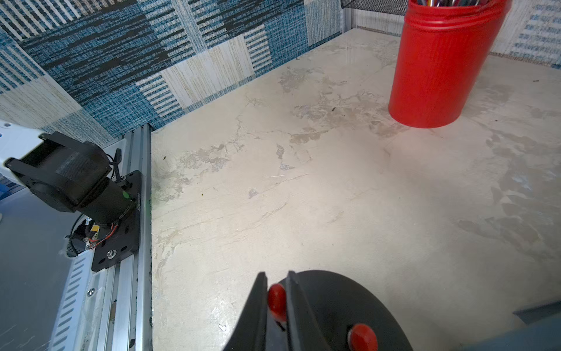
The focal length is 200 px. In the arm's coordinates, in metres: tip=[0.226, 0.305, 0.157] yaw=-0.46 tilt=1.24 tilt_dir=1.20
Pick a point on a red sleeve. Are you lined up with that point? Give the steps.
Red sleeve: pixel (277, 299)
Where the gripper would land if it went straight down: (278, 286)
Gap right in the image ≈ 0.001 m
Gap up in the image ≈ -0.007 m
Image right, in the arm's axes = (cos(yaw), sin(yaw)) = (cos(-0.46), sin(-0.46)) = (0.896, -0.444)
Image up, in the arm's axes = (-sin(yaw), cos(yaw)) = (0.444, 0.896)
Move = gap right · image right + gap up · image up = 0.001 · (0.896, -0.444) + (-0.007) · (0.444, 0.896) = (-0.002, -0.007) m
Target = tip + move = (0.226, 0.305) + (-0.002, -0.007) = (0.224, 0.298) m
Distance to move = √((-0.002)² + (-0.007)²) = 0.007 m
Lined up (within 0.02 m)? 0.007 < 0.02, so yes
